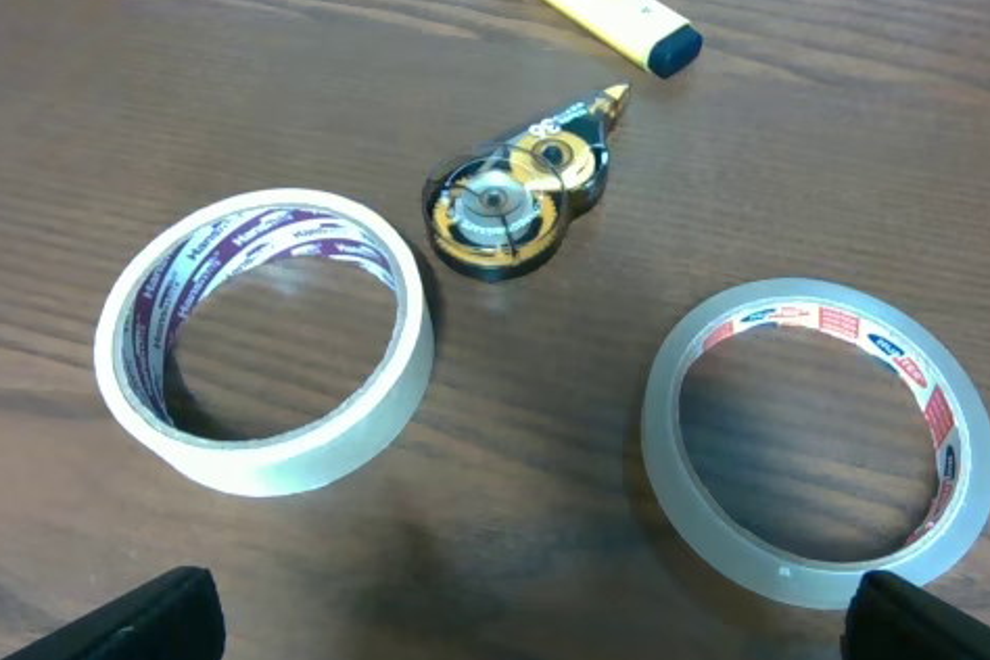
<question>If you counted objects on each side of the photo's vertical midline, which side's count, left or right, would include the white tape roll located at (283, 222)?</question>
<answer>Left.</answer>
<question>Viewed in portrait after an anticlockwise quarter-turn, does the white tape roll lie toward the top or bottom?</question>
<answer>Bottom.</answer>
